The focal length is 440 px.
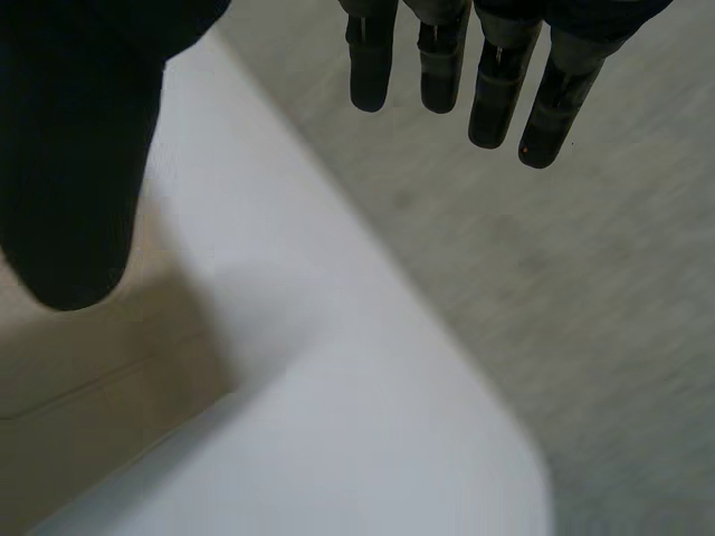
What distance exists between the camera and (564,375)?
2.052ft

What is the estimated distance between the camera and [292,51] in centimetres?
65.4

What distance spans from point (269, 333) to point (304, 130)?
16.42 inches

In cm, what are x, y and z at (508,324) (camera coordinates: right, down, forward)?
(22.5, 8.7, 63.7)

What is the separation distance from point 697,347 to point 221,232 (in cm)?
60.0

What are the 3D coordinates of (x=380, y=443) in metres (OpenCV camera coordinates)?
(0.022, 0.149, 0.365)

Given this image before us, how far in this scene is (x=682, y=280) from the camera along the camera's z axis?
549 millimetres

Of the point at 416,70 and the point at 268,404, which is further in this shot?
the point at 416,70

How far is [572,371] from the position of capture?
62.0 cm

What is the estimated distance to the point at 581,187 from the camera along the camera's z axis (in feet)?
1.851

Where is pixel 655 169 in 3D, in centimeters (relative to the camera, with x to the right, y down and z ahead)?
(36.8, -11.6, 53.2)

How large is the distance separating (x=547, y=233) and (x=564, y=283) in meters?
0.072

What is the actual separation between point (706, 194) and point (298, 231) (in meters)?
0.486

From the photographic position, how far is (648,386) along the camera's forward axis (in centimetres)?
59.1

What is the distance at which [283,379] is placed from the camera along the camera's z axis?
32.7cm

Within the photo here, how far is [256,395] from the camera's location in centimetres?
29.8

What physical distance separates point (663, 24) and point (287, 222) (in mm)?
484

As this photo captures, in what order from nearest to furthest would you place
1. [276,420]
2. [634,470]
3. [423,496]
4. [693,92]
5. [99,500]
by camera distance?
[99,500]
[276,420]
[423,496]
[693,92]
[634,470]

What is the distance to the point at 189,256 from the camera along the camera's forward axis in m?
0.336

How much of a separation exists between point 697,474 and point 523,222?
0.416 m

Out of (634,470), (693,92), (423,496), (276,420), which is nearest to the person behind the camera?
(276,420)

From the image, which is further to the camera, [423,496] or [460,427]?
[460,427]

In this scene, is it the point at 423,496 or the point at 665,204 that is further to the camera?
the point at 665,204
